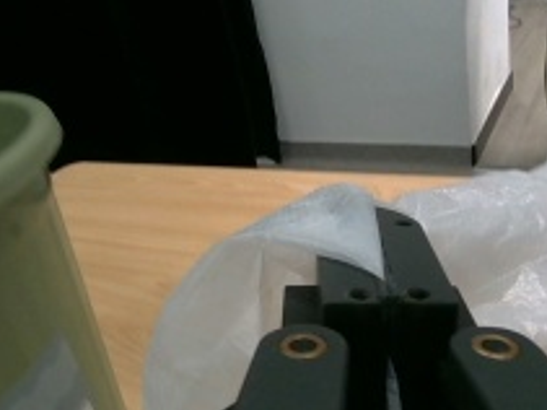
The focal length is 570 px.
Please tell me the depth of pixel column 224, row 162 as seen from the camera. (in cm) I'd estimate 188.3 centimeters.
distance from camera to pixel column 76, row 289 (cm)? Looks like 22.8 centimeters.
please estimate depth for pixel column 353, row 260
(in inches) 3.6 inches from the camera.
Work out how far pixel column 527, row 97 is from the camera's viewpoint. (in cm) Around 223.8 centimeters.
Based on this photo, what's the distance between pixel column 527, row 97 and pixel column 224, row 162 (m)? Estimated: 1.282 meters.
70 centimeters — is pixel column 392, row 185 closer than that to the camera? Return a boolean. True
